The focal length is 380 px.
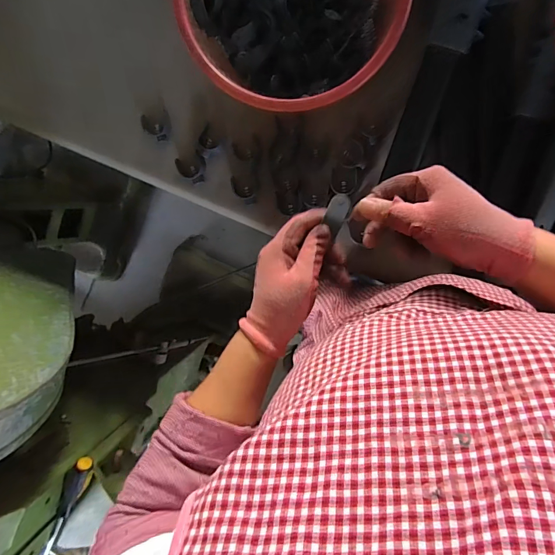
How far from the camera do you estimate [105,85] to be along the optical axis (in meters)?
0.610

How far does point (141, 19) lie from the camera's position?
0.583m

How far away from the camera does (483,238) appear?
0.270 meters

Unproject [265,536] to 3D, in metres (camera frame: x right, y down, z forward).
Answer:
(-0.003, 0.112, 0.181)

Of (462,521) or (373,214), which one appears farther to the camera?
(373,214)

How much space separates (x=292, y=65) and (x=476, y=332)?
1.480ft

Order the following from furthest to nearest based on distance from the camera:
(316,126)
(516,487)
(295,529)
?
(316,126) → (295,529) → (516,487)

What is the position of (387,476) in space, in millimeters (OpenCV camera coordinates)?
(51, 88, 178)

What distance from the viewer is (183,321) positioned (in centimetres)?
105.9

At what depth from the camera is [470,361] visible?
20.1cm

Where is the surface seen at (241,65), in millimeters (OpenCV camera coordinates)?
(-47, -296, 498)

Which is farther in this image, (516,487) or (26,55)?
(26,55)

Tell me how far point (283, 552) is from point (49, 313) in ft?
2.022

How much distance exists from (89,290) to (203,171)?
1136 mm

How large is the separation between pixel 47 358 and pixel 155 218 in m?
0.948

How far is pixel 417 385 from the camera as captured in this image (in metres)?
0.200

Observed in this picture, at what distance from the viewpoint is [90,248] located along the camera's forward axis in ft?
4.533

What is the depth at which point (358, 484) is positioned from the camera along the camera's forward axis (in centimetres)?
18.0

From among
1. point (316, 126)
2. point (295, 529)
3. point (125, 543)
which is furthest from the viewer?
point (316, 126)

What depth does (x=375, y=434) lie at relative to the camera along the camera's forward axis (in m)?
0.191

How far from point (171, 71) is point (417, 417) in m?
0.611

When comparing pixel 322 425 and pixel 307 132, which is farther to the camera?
pixel 307 132

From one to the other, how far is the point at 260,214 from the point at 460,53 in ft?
1.145
